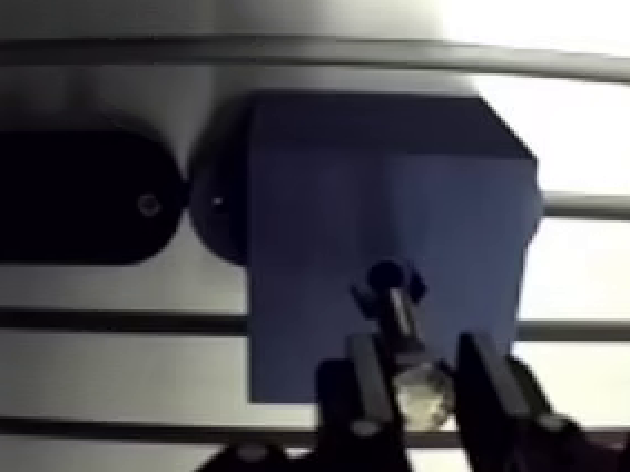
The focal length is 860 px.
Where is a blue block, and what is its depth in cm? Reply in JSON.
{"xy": [390, 174], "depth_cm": 21.2}
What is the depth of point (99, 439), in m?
0.34
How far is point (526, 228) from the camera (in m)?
0.22
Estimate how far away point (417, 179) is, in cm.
21.2
